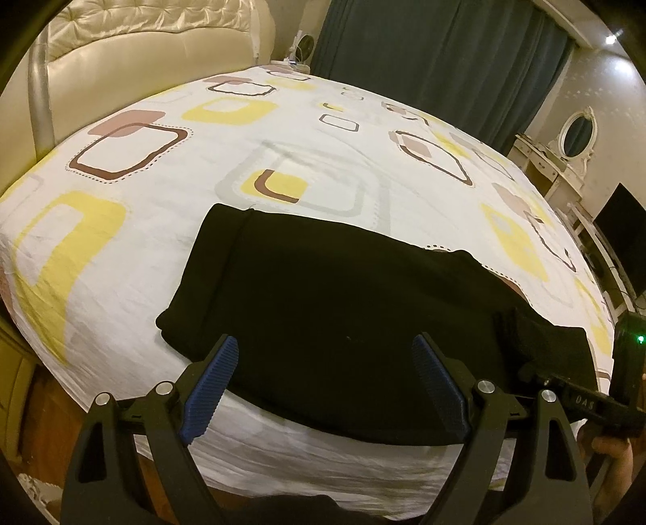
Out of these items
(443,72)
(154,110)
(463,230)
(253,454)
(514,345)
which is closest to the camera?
(253,454)

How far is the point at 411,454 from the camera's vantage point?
0.517 ft

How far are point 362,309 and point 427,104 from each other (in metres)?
3.06

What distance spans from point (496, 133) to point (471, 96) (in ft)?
1.93

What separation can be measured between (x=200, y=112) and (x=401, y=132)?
613mm

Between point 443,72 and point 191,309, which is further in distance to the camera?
point 443,72

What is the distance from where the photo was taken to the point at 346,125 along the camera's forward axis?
0.59 meters

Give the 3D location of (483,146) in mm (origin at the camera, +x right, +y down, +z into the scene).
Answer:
(1003, -782, 1193)

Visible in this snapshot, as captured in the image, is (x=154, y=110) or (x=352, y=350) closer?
(x=352, y=350)

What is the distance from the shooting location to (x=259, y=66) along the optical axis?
43.36 inches

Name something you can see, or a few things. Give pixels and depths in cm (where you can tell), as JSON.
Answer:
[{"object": "white bedsheet", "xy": [201, 133], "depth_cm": 39.8}, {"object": "black pants", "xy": [323, 323], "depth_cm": 19.3}, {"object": "cream tufted headboard", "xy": [141, 36]}]

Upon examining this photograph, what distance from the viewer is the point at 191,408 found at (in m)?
0.06

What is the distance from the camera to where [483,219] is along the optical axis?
0.45 meters

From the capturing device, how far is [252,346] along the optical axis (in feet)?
0.56

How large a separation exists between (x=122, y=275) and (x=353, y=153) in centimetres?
45.7

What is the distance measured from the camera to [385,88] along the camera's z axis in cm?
221.3

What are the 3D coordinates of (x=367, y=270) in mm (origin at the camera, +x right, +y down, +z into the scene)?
(40, 1, 229)

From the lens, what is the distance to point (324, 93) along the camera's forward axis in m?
0.85
